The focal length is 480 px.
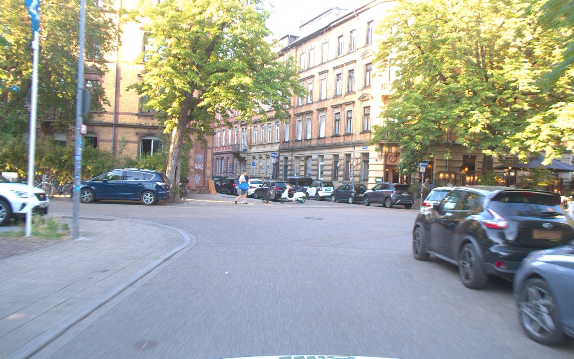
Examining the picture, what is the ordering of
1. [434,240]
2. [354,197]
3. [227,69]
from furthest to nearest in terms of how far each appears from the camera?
[354,197], [227,69], [434,240]

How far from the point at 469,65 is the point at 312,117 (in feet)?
74.6

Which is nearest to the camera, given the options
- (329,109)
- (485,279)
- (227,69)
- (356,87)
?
(485,279)

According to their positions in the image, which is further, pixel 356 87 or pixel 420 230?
pixel 356 87

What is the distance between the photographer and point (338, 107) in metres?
44.0

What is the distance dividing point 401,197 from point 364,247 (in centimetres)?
2029

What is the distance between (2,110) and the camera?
2414cm

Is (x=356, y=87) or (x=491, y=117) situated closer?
(x=491, y=117)

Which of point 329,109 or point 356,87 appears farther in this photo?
point 329,109

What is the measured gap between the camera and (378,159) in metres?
38.3

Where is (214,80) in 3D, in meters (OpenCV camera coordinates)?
(-3.64, -4.34, 22.76)

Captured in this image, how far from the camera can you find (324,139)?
46100 millimetres

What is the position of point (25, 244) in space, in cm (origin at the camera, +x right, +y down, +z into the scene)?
(-529, 128, 958)

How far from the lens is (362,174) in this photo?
40.4 meters

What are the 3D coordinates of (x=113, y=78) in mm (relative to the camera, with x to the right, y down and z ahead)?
(-12908, -6733, 34924)

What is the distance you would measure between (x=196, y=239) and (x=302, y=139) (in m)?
38.8

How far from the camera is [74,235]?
10.9 m

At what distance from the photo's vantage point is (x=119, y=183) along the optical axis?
2306cm

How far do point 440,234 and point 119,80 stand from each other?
102 ft

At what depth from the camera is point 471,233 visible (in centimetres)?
748

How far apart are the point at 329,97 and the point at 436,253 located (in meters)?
37.4

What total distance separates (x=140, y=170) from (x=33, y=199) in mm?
13141

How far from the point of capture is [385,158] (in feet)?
125
